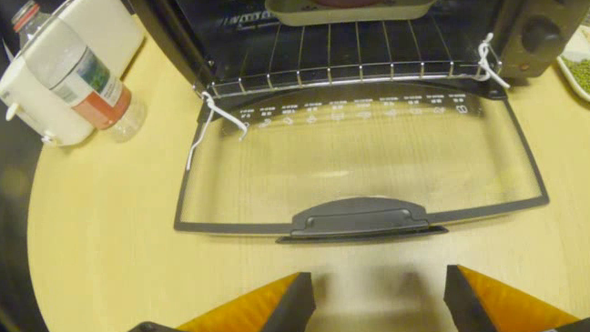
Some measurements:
At which pixel can you see the door handle, and how far away, in mm? x=361, y=218, 171 mm
